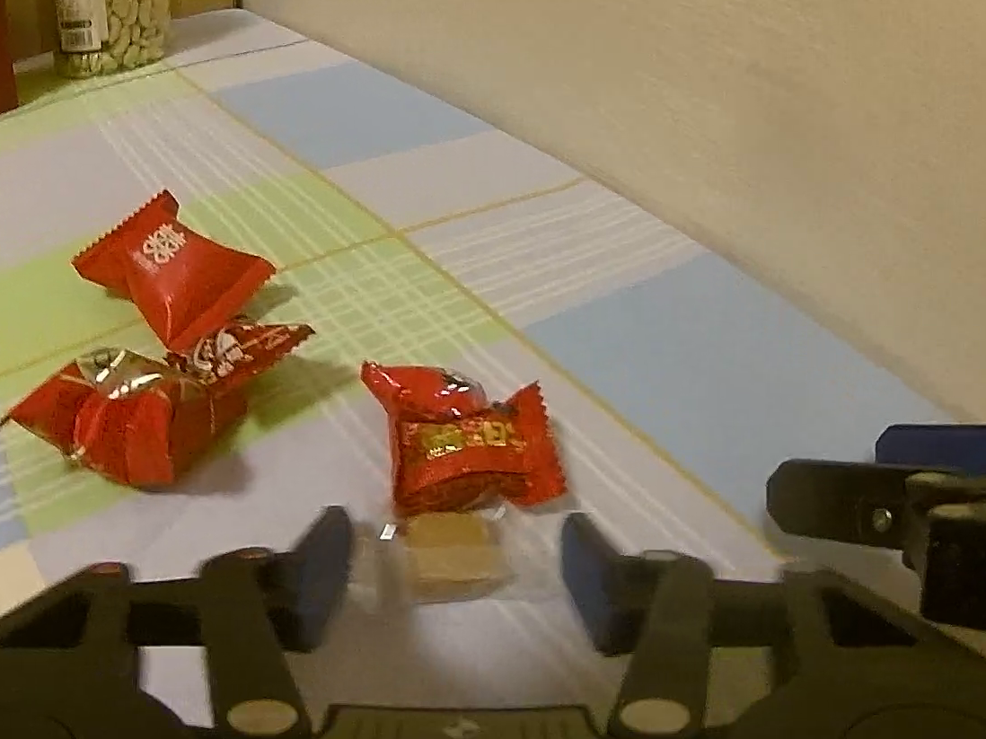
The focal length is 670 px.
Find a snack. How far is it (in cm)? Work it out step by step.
Location: (464, 448)
Opposite edges: (390, 438), (548, 426)
Apparent size = sqrt((548 - 390)**2 + (438 - 426)**2) = 158 px
Actual size ~ 4.3 cm
Depth = focal length * actual size / apparent size = 670 * 4.3 / 158 = 18.2 cm
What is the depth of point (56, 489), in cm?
17.0
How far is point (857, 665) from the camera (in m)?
0.061
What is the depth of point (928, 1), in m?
0.172
